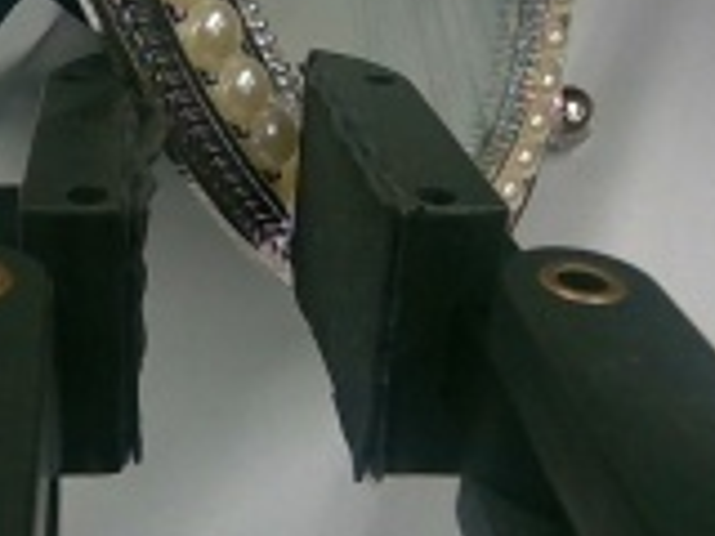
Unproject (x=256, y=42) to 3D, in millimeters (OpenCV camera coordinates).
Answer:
(-11, -24, 101)

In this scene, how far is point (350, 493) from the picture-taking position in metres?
0.160

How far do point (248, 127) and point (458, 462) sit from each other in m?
0.039

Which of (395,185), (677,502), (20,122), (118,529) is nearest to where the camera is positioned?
(677,502)

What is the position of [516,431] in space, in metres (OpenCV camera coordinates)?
(0.012, 0.013, 0.084)

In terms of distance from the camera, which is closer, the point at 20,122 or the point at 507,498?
the point at 507,498

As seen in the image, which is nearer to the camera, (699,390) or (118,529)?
(699,390)

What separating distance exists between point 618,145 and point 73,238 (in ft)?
0.489

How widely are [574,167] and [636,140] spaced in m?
0.015

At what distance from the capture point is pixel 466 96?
16.6 cm

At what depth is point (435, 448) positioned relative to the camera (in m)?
0.093

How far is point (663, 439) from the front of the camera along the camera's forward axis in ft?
0.221

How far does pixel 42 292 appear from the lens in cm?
7.2

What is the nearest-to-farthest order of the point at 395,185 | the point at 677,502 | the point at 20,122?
the point at 677,502
the point at 395,185
the point at 20,122

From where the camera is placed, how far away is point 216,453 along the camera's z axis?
0.160 meters

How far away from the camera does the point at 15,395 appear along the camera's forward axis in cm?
6.3

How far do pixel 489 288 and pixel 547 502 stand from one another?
1.8 cm

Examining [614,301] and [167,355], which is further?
[167,355]

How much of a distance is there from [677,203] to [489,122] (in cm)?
4.7

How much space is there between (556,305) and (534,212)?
0.384 feet

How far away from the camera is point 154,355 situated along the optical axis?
0.169 metres

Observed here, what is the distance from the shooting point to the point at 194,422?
0.163m

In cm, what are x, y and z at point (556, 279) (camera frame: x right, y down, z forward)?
(1.5, 0.1, 8.3)
